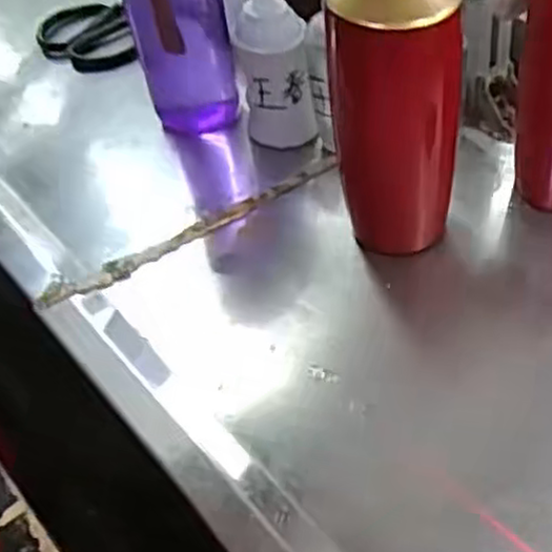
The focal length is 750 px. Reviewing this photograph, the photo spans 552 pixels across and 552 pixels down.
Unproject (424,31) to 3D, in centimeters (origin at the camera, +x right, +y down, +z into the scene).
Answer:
(8.7, -13.8, 44.4)

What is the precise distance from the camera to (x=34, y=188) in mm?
1250

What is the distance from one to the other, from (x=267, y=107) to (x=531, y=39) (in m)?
0.212

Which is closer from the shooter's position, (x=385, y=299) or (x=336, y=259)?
(x=385, y=299)

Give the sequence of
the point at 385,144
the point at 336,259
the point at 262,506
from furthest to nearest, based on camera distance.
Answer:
the point at 336,259 > the point at 385,144 > the point at 262,506

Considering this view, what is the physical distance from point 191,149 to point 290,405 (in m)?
0.273

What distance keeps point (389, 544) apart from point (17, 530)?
6.92 inches

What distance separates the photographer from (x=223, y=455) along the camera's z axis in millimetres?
418

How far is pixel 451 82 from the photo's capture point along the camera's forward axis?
464 millimetres

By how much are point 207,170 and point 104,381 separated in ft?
0.788

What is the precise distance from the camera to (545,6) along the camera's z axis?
0.468 meters

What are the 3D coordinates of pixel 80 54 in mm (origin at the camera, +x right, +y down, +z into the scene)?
(-160, -185, 729)

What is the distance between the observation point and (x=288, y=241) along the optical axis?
0.608 m

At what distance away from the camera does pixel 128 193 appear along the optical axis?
3.957ft

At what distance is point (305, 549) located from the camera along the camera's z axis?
37.9 cm

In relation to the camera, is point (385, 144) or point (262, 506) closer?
point (262, 506)

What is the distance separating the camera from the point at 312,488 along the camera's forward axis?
1.335 feet

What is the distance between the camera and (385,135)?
47.7 cm

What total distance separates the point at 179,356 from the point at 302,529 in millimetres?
148

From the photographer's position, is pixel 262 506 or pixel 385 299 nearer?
pixel 262 506

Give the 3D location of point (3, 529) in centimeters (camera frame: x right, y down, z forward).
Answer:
(-11.5, 11.0, 33.7)

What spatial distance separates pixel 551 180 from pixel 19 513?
1.361 feet

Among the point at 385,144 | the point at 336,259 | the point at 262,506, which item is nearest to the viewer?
the point at 262,506
